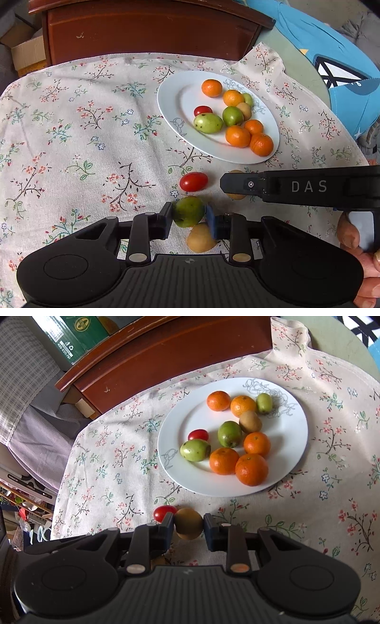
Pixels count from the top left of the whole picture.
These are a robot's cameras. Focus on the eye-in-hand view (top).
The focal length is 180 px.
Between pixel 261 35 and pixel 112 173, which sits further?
pixel 261 35

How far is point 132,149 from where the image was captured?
193 mm

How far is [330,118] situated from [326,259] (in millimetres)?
301

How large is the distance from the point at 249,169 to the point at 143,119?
15.1cm

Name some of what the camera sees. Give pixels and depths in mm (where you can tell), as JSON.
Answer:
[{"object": "yellow-brown fruit", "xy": [200, 238], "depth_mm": 140}, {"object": "dark wooden cabinet", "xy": [147, 31], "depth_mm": 249}, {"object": "red cherry tomato", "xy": [194, 181], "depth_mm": 177}, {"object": "cardboard box", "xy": [26, 52]}, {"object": "white plate", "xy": [175, 94], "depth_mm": 253}, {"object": "green fruit", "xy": [188, 210], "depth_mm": 144}]

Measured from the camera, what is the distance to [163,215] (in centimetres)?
11.5

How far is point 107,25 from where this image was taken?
8.14 inches

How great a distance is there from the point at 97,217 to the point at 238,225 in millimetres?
126

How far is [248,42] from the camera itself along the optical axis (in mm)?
338

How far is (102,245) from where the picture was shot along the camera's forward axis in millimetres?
64

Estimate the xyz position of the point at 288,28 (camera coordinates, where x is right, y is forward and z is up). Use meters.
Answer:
(0.211, 0.254, 0.294)

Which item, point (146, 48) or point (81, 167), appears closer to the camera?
point (81, 167)

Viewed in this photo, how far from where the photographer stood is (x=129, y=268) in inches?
2.12

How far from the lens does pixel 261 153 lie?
21.5 centimetres

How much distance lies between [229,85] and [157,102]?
0.16 meters

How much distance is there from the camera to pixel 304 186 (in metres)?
0.08

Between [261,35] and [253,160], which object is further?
[261,35]

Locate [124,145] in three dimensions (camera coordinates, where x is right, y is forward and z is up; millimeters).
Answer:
(-76, 193, 21)
